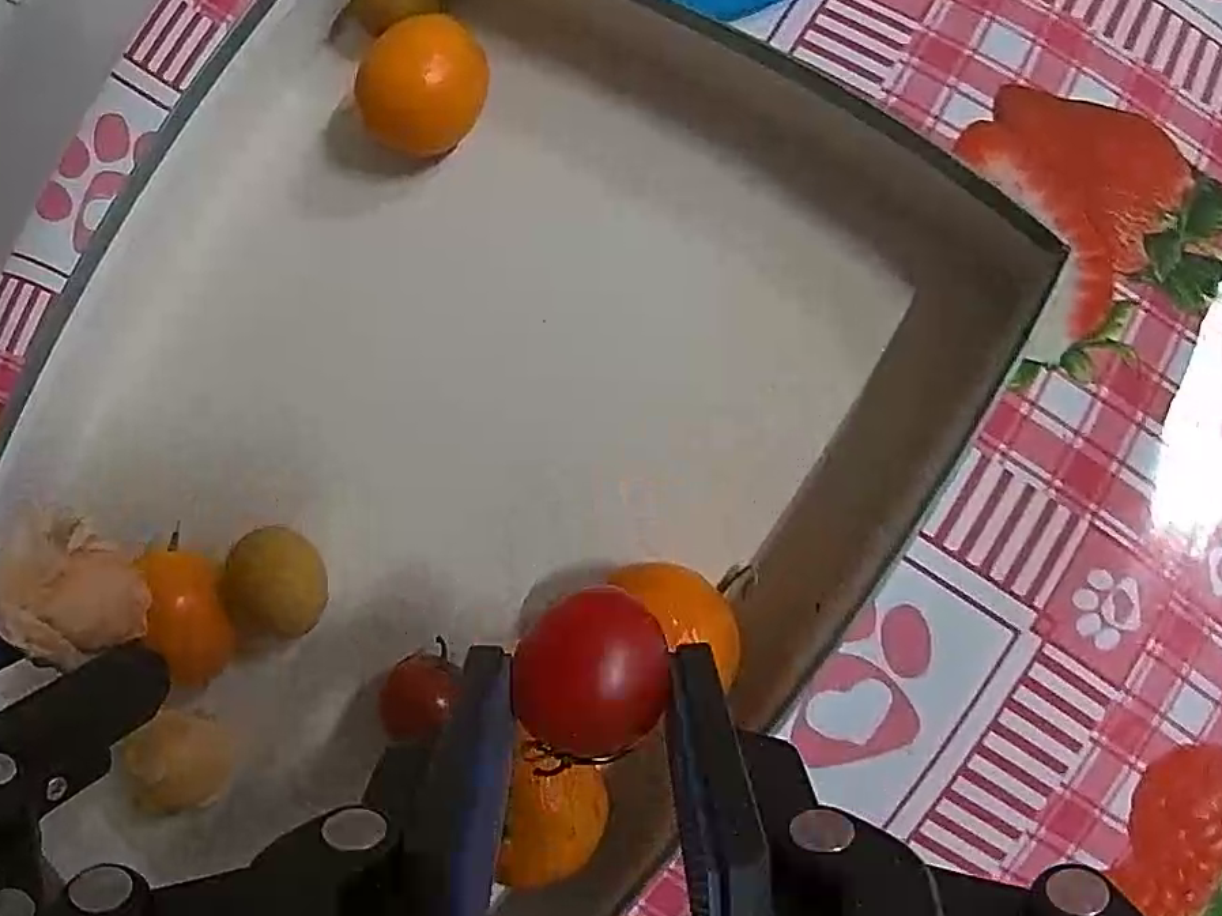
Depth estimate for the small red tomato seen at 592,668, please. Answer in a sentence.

The distance from the camera to the small red tomato seen at 592,668 is 11.0cm.

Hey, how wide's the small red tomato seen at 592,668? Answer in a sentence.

The width of the small red tomato seen at 592,668 is 2.4cm.

